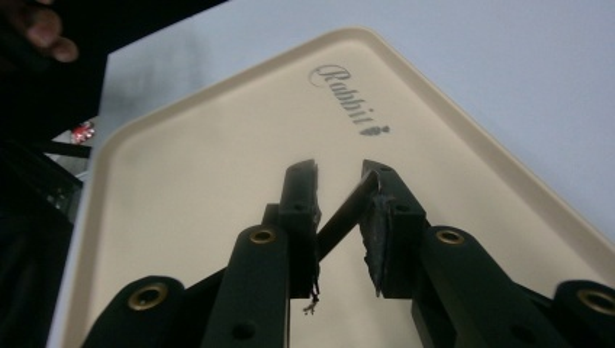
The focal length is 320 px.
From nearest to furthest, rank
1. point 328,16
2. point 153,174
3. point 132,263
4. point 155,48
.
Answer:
point 132,263 < point 153,174 < point 328,16 < point 155,48

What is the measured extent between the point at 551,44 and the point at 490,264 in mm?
240

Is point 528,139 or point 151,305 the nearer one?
point 151,305

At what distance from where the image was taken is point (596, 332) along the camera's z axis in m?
0.051

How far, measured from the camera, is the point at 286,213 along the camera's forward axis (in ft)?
0.253

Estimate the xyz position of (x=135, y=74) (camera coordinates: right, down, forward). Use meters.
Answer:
(-0.206, -0.119, 0.378)

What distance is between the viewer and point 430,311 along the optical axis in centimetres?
6.9

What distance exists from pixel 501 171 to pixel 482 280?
0.446 ft

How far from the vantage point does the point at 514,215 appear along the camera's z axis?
15.8cm

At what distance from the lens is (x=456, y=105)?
0.198 metres

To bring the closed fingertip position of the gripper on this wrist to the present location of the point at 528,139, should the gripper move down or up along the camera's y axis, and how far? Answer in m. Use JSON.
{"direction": "up", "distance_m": 0.026}

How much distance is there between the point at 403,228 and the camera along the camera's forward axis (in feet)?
0.245

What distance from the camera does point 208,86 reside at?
0.958ft

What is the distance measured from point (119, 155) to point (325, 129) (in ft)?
0.624

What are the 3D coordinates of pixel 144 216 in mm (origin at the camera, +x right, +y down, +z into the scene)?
(-119, 32, 229)

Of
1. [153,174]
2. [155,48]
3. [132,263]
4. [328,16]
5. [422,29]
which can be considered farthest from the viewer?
[155,48]

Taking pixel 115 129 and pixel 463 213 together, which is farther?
pixel 115 129

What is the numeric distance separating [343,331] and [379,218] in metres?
0.093

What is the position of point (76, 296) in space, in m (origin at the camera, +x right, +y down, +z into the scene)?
(-0.143, 0.076, 0.194)

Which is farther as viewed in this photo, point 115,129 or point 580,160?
point 115,129

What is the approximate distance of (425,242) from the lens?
72 mm

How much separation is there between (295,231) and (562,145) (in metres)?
0.179

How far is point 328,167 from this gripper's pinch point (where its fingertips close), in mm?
98

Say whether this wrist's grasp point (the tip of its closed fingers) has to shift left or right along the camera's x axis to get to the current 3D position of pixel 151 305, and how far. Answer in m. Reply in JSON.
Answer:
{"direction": "left", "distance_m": 0.037}

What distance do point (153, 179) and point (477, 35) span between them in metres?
0.285

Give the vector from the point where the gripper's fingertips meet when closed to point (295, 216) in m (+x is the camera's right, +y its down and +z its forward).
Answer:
(-0.012, 0.004, -0.035)

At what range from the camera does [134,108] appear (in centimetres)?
33.0
